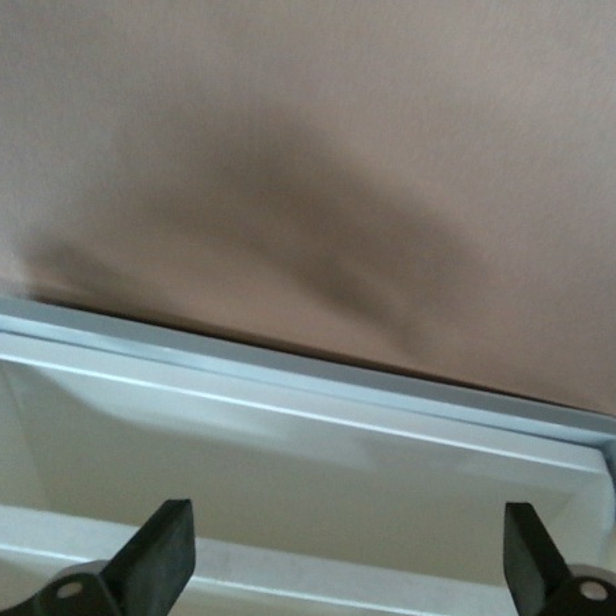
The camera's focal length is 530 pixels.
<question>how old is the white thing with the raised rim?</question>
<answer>Can't tell from a photo.</answer>
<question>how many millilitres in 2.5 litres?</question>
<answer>2.5 litres is 2500 millilitres.</answer>
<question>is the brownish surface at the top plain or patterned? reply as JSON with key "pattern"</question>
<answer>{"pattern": "plain"}</answer>
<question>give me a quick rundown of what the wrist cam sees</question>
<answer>Two dark gripper fingers poke in at the bottom corners, in front of a white, recessed structure with a pale grey-blue edge running across the frame. Above that edge is a plain brownish-pink surface with a soft, blurry shadow on it.</answer>
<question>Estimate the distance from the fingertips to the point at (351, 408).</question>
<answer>5 centimetres.</answer>
